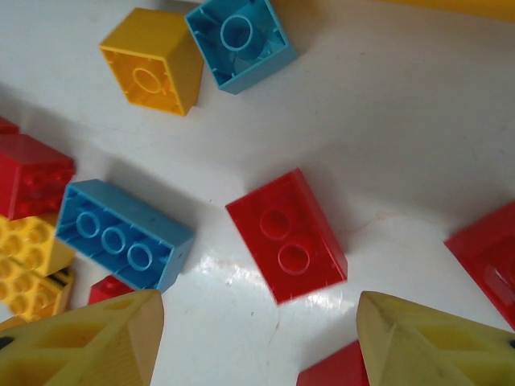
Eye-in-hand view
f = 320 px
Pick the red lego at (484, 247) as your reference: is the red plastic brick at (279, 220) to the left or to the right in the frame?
Left
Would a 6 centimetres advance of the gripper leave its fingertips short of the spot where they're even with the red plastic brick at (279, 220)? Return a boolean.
False
